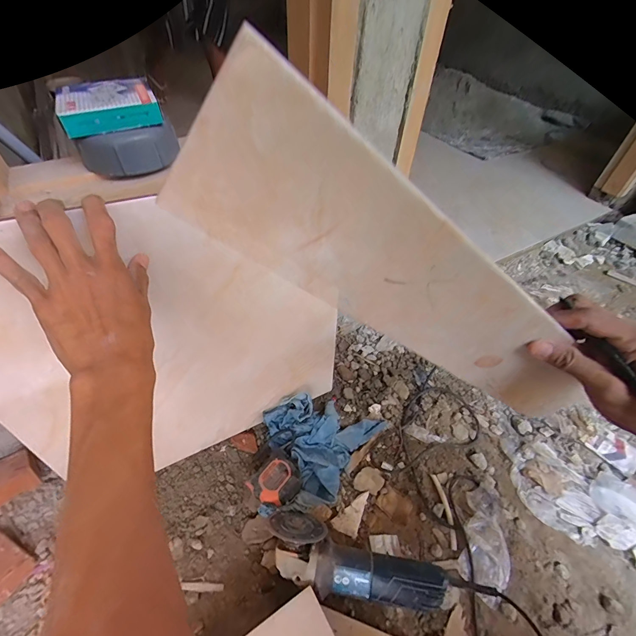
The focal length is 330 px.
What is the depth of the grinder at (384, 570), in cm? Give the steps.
Opposite edges: (276, 511), (473, 589)
Actual span ≈ 33.3 cm
Apparent span = √((473 − 276)² + (589 − 511)²) = 212 px
Depth = focal length × actual span / apparent span = 330 × 33.3 / 212 = 51.8 cm
